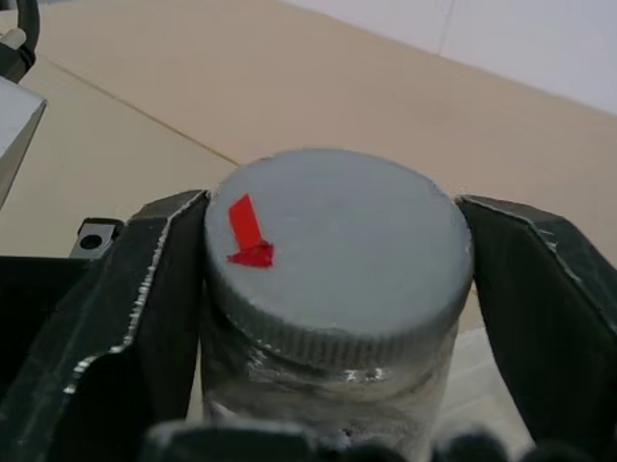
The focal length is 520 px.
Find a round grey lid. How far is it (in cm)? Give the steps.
Position in the image: (342, 229)
Edge pixels: (209, 258), (470, 258)
Size in pixels = 470 - 209 = 261 px
Physical size: about 4.1 cm
Depth = focal length * physical size / size in pixels = 520 * 4.1 / 261 = 8.2 cm
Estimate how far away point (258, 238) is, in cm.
8.3
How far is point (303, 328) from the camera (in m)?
0.070
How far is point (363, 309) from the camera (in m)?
0.073
